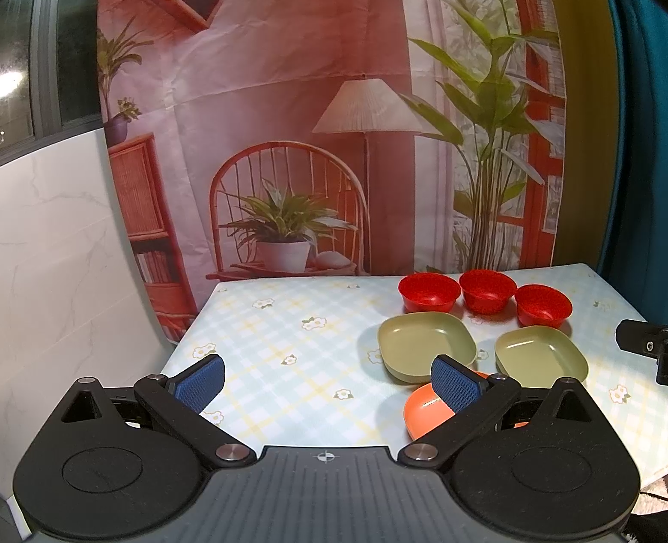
how far away is the table at (269, 335) from the camera in this shot
Report lengths in cm. Digits only.

55.8

Tell me the distance from the viewpoint to the surface at (199, 338). Report lengths in cm. Digits only.

56.2

Which sits further from the lens, the surface at (415, 167) or the surface at (457, 423)?

surface at (415, 167)

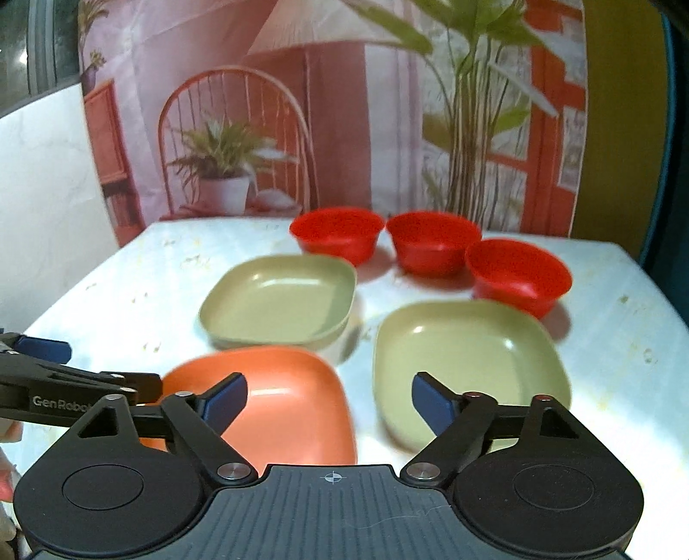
how far away is the orange plate at (276, 405) from the camera in this shot
Report lengths in cm. Digits only.

23.9

Tell me the distance from the viewpoint to the surface at (461, 454). Report lengths in cm. Digits only.

6.1

Which sits further from the lens, the surface at (256, 180) or the surface at (203, 443)?

surface at (256, 180)

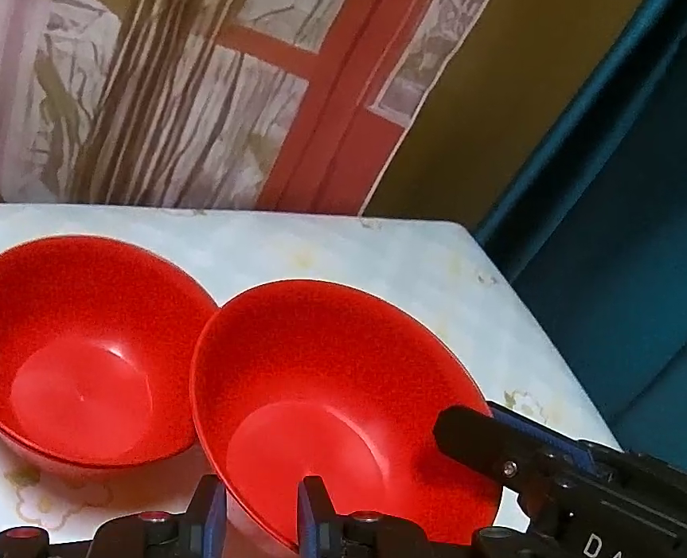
how far away is the surface at (202, 64) from the camera in this shot
Report lengths in cm. Digits only.

36.0

Tell me the distance from the viewpoint to the surface at (68, 376). Report lengths in cm. Digits only.

23.8

Which sits further from the lens, the surface at (412, 210) or the surface at (224, 48)?

surface at (412, 210)

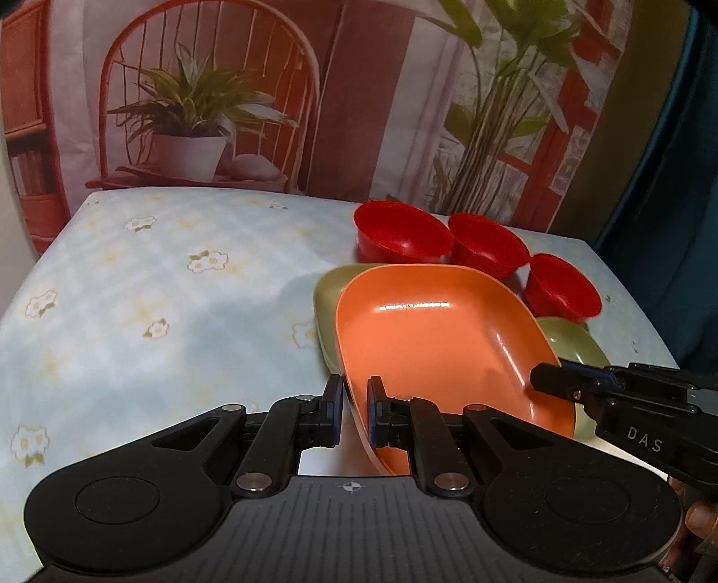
how far away is the floral tablecloth at (134, 287) from the camera in this shot
Report lengths in cm. Digits only.

28.9

Tell me the distance from the viewpoint to the surface at (306, 230). Report lengths in cm. Digits only.

41.0

Which sits further from the lens, the surface at (239, 334) or the surface at (431, 169)?

surface at (431, 169)

